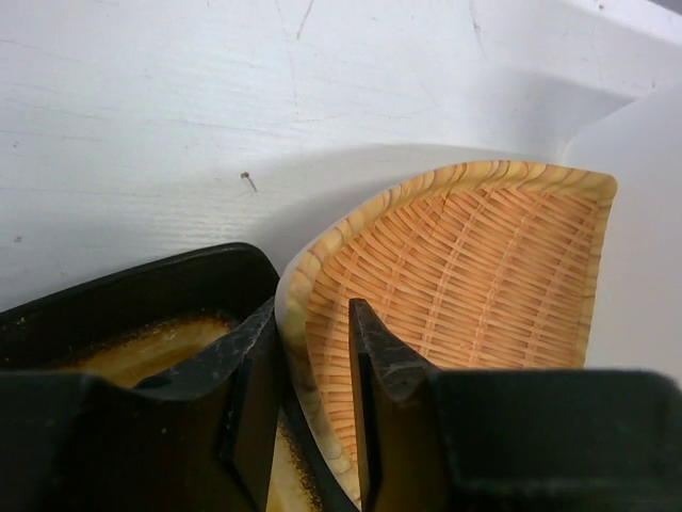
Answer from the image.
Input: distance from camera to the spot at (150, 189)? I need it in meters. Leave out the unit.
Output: 0.165
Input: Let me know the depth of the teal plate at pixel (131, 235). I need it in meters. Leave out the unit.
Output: not in view
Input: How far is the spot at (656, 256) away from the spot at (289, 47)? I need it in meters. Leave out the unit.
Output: 0.213
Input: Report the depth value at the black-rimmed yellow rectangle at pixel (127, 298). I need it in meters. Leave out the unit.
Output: 0.138
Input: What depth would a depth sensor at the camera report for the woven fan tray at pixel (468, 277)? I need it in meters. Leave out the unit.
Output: 0.215
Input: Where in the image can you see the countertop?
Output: (213, 107)
